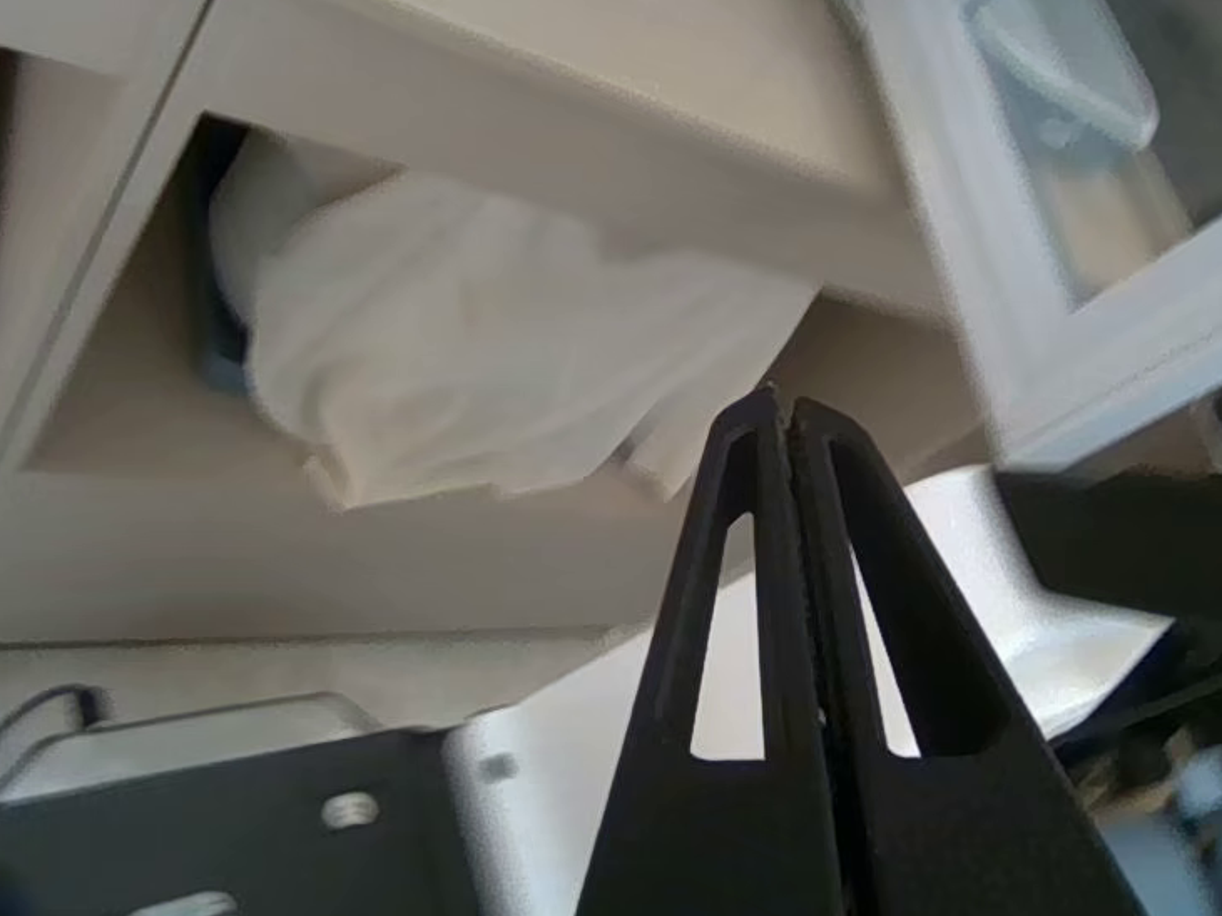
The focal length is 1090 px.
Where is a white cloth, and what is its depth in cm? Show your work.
Pixel: (493, 348)
Edges: (251, 344), (797, 321)
Span in pixels = sqrt((797 - 251)**2 + (344 - 321)**2) = 546 px
Real span ~ 47.0 cm
Distance from the camera = focal length * real span / span in pixels = 1090 * 47.0 / 546 = 93.8 cm
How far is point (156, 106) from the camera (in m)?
0.50
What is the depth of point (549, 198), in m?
0.63
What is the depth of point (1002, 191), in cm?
61.6
